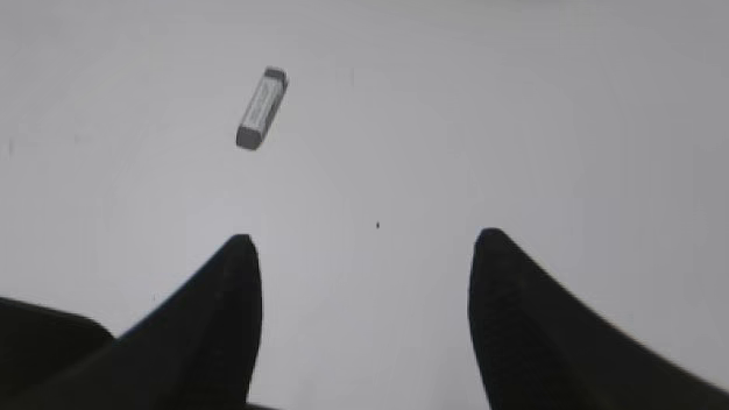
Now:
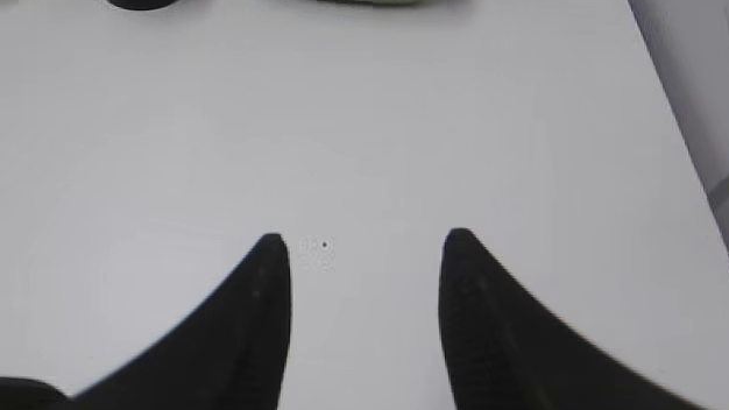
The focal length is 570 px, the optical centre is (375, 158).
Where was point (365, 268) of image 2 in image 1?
[418, 248]
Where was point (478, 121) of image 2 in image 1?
[561, 106]
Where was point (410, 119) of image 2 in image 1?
[487, 94]
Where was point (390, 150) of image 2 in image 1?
[461, 126]
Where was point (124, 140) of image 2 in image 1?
[194, 81]
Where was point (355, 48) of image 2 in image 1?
[439, 9]
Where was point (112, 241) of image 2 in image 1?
[173, 183]
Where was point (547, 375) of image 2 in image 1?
on the gripper
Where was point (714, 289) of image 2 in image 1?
out of view
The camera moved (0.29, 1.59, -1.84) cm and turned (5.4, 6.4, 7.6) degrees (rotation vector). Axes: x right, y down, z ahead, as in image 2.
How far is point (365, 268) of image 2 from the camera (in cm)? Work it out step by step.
Match in image 1: (418, 248)
Lens distortion: small
Corrected for the turn = (418, 248) rotated by (-5.4, -6.4, -7.6) degrees = (370, 301)
Parallax in y = 301 - 268 = 33 px
Pixels from centre = 301 - 158 = 143 px
Depth = (focal length * move down - pixels from centre * move ahead) / parallax = (570 * 1.59 - 143 * (-1.84)) / 33 = (906.3 - (-263.12)) / 33 = 1169.42 / 33 = 35.4 cm
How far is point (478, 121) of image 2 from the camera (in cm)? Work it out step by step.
Match in image 1: (561, 106)
Lens distortion: small
Corrected for the turn = (561, 106) rotated by (-5.4, -6.4, -7.6) degrees = (487, 141)
Parallax in y = 141 - 121 = 20 px
Pixels from centre = 141 - 158 = -17 px
Depth = (focal length * move down - pixels from centre * move ahead) / parallax = (570 * 1.59 - (-17) * (-1.84)) / 20 = (906.3 - 31.28) / 20 = 875.02 / 20 = 43.8 cm
